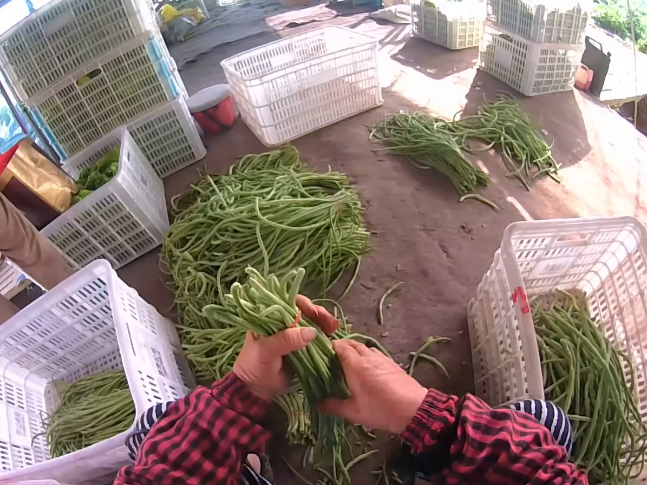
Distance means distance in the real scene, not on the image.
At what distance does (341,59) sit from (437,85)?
589 millimetres

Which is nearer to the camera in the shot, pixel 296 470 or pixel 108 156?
pixel 296 470

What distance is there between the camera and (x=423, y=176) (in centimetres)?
112.3

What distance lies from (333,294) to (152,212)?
66.3cm

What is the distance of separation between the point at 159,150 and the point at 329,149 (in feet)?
2.22

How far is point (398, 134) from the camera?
3.972 feet

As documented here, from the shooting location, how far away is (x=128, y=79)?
3.297ft

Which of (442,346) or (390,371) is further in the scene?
(442,346)

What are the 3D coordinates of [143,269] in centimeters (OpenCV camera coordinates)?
(-64.4, 9.8, 107.3)

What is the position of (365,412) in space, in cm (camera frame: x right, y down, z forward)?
(4.5, 16.4, 29.3)

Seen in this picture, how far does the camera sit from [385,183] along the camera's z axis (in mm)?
1113

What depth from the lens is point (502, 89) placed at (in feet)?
4.66

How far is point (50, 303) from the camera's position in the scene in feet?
2.04

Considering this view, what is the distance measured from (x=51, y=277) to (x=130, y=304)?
1.360 ft

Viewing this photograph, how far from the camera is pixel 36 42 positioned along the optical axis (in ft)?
2.28

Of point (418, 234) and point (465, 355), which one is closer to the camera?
point (465, 355)

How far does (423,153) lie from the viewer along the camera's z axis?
44.40 inches

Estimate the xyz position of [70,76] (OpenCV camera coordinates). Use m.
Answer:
(-0.927, -0.634, 0.858)

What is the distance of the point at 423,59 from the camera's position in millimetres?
1706

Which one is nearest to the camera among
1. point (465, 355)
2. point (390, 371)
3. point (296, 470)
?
point (390, 371)

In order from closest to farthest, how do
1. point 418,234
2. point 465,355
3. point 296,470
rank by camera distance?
point 296,470
point 465,355
point 418,234

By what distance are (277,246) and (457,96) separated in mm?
1194

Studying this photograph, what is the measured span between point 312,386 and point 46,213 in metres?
1.31
